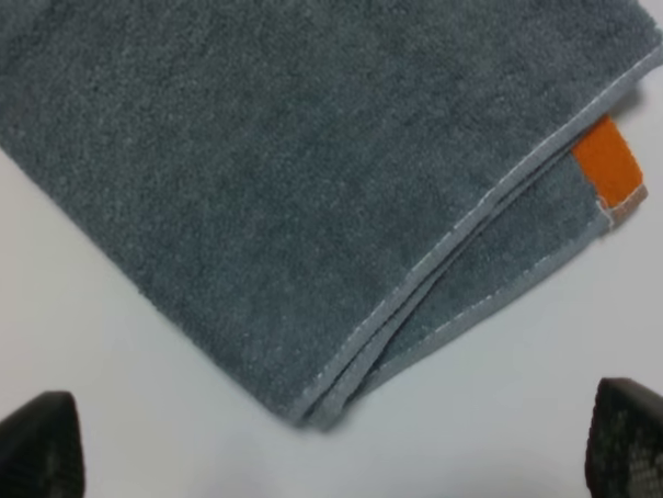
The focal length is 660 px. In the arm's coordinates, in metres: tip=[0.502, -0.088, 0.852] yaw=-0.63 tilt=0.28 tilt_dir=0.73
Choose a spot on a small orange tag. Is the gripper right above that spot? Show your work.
Small orange tag: pixel (608, 165)
Spot straight below the gripper: (303, 314)
Error right in the picture ≈ 0.107 m
Error up in the picture ≈ 0.052 m
Picture right, in the arm's axes = (cos(yaw), sin(yaw)) = (cos(-0.63), sin(-0.63)) = (0.808, -0.589)
Picture up, in the arm's axes = (-sin(yaw), cos(yaw)) = (0.589, 0.808)
Move = error right × picture right + error up × picture up = 0.107 × (0.808, -0.589) + 0.052 × (0.589, 0.808) = (0.117, -0.021) m
New position = tip + move = (0.502, -0.088) + (0.117, -0.021) = (0.619, -0.109) m
Length of the move = √(0.117² + (-0.021)²) = 0.119 m
Lined up (within 0.02 m)? 0.119 ≥ 0.02, so no
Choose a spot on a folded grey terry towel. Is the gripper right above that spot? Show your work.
Folded grey terry towel: pixel (292, 187)
Spot straight below the gripper: (303, 314)
Error right in the picture ≈ -0.004 m
Error up in the picture ≈ 0.045 m
Picture right, in the arm's axes = (cos(yaw), sin(yaw)) = (cos(-0.63), sin(-0.63)) = (0.808, -0.589)
Picture up, in the arm's axes = (-sin(yaw), cos(yaw)) = (0.589, 0.808)
Move = error right × picture right + error up × picture up = -0.004 × (0.808, -0.589) + 0.045 × (0.589, 0.808) = (0.023, 0.039) m
New position = tip + move = (0.502, -0.088) + (0.023, 0.039) = (0.525, -0.049) m
Length of the move = √(0.023² + 0.039²) = 0.045 m
Lined up (within 0.02 m)? 0.045 ≥ 0.02, so no
